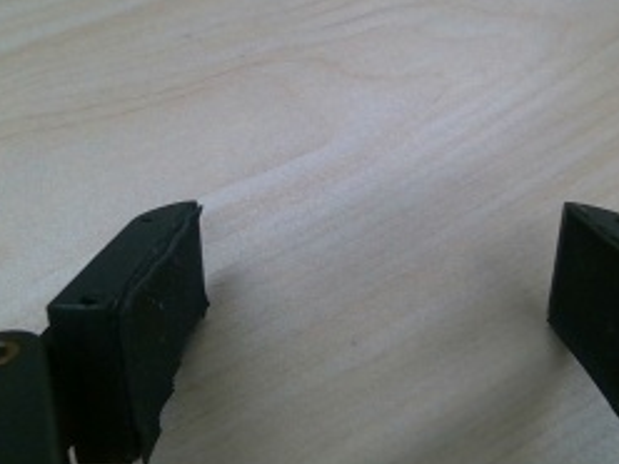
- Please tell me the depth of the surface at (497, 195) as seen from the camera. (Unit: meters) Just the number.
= 0.115
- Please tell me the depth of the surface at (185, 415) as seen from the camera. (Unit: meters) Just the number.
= 0.100
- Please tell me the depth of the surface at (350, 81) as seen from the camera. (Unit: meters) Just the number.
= 0.129
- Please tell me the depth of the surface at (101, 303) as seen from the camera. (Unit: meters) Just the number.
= 0.064
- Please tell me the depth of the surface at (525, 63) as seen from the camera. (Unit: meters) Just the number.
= 0.130
